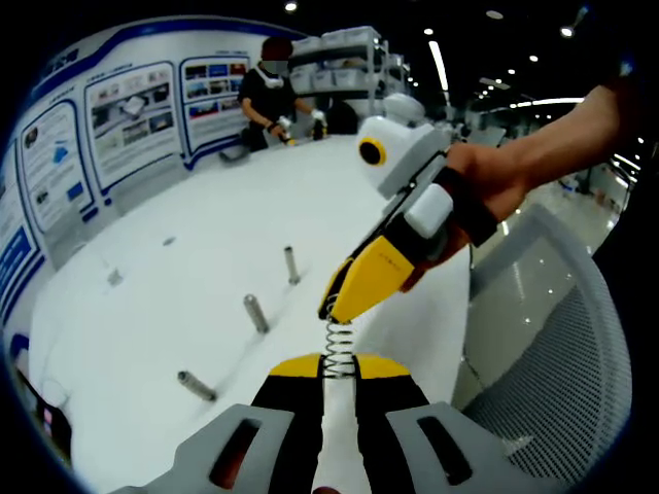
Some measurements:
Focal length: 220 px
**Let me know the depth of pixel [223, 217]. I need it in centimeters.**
The camera is 49.0 centimeters from pixel [223, 217].

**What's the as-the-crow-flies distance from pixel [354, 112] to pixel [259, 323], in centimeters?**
The distance is about 245.1 centimeters.

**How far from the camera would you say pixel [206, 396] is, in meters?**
The depth is 0.156 meters.

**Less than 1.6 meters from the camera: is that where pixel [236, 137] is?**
Nope.

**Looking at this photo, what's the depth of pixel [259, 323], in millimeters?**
Estimated at 232 millimeters.

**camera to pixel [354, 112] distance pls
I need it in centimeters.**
Its depth is about 204.6 centimeters.

